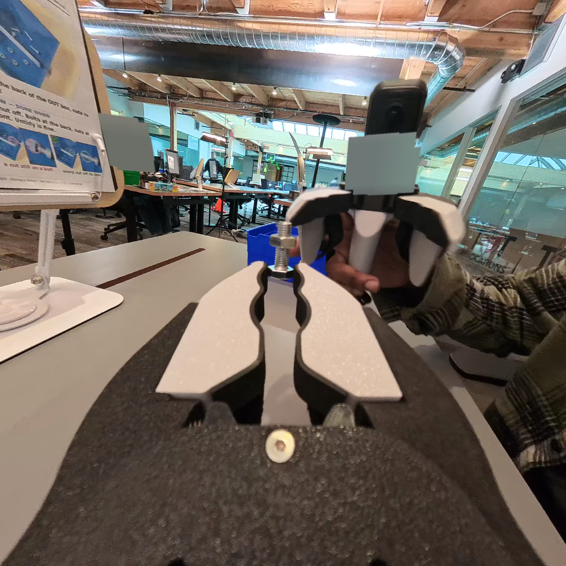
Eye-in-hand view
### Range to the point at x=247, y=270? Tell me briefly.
It's roughly 4.5 in from the lens.

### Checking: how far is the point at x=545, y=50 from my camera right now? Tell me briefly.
Roughly 99.8 in.

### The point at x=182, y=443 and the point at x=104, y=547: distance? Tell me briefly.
Around 0.6 in, point to point.

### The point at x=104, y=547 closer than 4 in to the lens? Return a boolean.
true

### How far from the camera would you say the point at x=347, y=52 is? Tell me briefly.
119.6 in.

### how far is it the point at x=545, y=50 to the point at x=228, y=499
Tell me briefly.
roughly 178.0 in

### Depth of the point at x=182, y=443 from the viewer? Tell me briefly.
Somewhere near 1.9 in.

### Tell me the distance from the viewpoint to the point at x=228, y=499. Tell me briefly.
It's about 1.7 in away.

